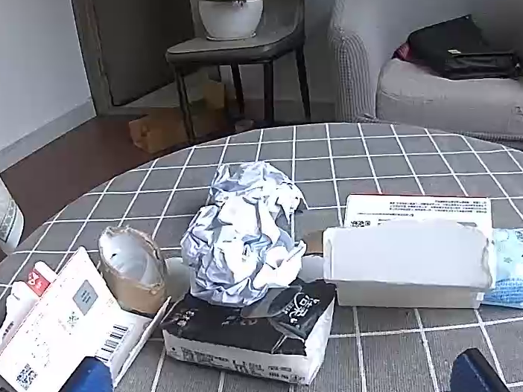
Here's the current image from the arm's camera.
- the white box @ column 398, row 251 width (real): 7.3 centimeters
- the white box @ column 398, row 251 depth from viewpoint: 18.7 centimeters
